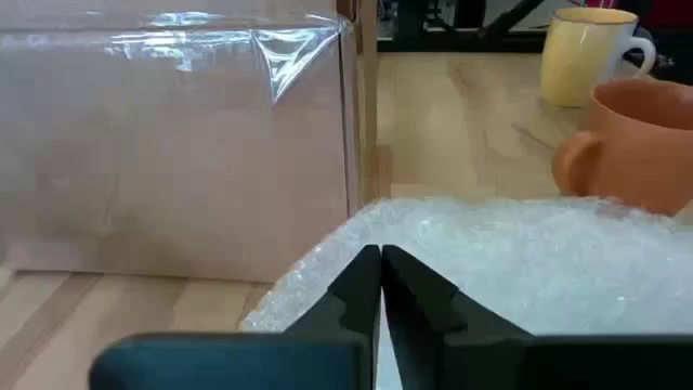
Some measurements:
Which horizontal and vertical shift centers the end effector on the orange mug in cm?
right: 18, up: 1

Give me the depth of the orange mug. (in cm)
23

How would you describe where the box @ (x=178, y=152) is, relative to the fingers, on all three gripper axes in cm?
left: 11, up: 1, forward: 9

So is the bubble wrap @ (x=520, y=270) left of the fingers, or right of them?
right

up or down, end-effector frame, gripper line to the bubble wrap, how far
(in cm)
down: 5

What's the along-axis gap between the gripper tips and the bubble wrap in cm?
8

